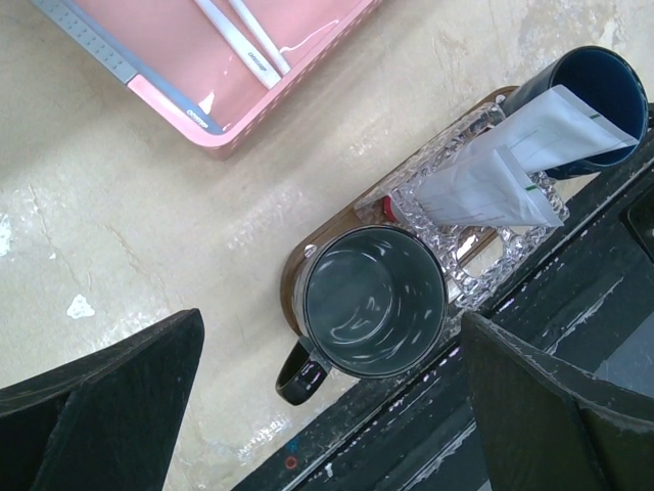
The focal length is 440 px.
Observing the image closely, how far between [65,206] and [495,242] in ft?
1.007

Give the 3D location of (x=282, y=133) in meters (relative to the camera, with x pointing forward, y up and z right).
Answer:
(0.368, 0.093, -0.036)

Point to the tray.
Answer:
[288, 279]

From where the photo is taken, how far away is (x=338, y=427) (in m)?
0.367

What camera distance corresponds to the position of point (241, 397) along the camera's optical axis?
1.149 feet

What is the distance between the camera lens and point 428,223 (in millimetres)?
274

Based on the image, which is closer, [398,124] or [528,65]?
[398,124]

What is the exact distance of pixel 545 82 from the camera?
0.299m

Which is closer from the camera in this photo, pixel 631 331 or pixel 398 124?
pixel 398 124

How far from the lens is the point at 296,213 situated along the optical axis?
0.367 meters

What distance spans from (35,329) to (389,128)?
31.7 centimetres

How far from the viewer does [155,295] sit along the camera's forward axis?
1.120 feet

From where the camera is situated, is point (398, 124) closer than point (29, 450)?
No

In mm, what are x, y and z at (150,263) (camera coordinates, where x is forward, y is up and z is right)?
(342, -14, -133)

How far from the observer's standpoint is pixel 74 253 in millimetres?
331

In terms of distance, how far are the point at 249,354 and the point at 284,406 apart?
2.02 inches

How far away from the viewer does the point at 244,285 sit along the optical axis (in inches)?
13.99

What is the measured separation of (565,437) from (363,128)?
0.339 meters
